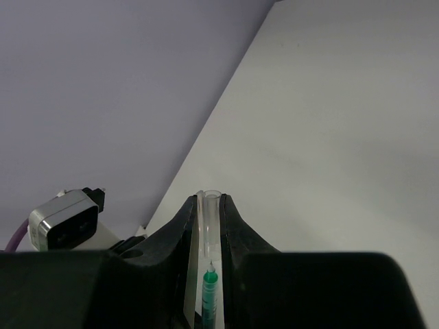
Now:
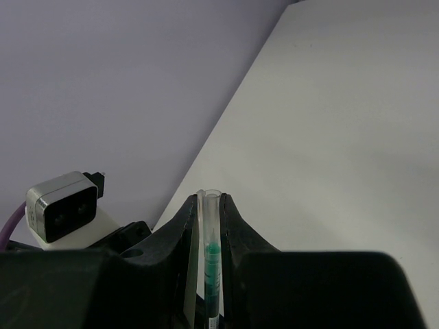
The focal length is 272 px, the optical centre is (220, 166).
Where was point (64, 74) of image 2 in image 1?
[49, 77]
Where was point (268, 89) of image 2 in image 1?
[256, 89]
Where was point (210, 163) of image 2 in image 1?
[200, 163]
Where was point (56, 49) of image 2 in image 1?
[39, 51]
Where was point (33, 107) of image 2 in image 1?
[17, 112]
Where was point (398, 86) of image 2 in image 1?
[381, 90]
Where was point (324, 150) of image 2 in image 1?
[312, 152]
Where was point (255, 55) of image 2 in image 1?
[243, 54]
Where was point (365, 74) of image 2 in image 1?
[351, 77]
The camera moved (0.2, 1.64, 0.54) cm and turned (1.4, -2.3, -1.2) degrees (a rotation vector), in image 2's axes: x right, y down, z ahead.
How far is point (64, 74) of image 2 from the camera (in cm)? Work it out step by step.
Same point in image 1: (49, 77)
Lens distortion: small
With the camera's turn undone = (49, 77) rotated by (-1.4, 2.3, 1.2) degrees = (67, 83)
Shift in y = 83 − 74 = 9 px, too small to triangulate
Depth by eye ≈ 55.0 cm
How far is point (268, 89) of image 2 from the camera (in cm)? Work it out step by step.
Same point in image 1: (256, 89)
Lens distortion: small
With the camera's turn undone = (256, 89) rotated by (-1.4, 2.3, 1.2) degrees = (268, 97)
Shift in y = 97 − 89 = 8 px, too small to triangulate
Depth by eye ≈ 59.2 cm
